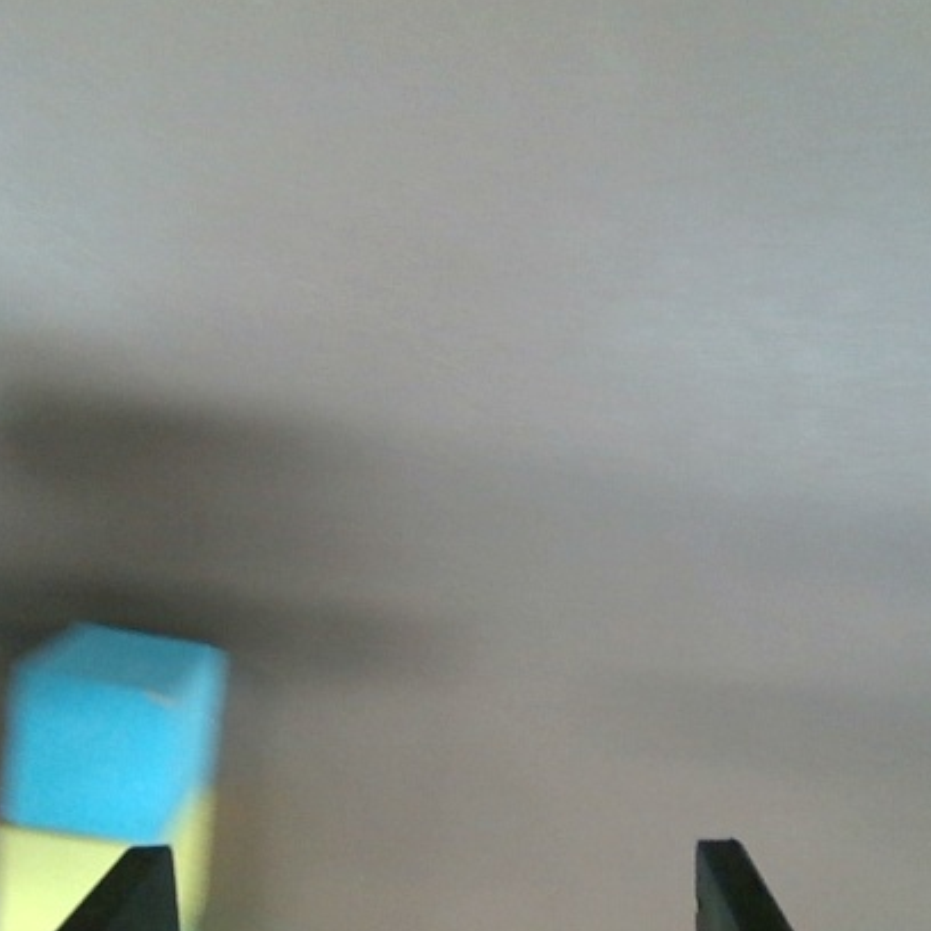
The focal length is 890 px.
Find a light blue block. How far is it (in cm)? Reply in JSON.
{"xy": [110, 706], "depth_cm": 32.1}
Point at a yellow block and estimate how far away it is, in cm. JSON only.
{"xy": [44, 872], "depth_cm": 32.9}
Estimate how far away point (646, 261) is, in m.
0.359
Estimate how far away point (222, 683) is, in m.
0.383
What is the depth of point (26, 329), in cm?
35.4
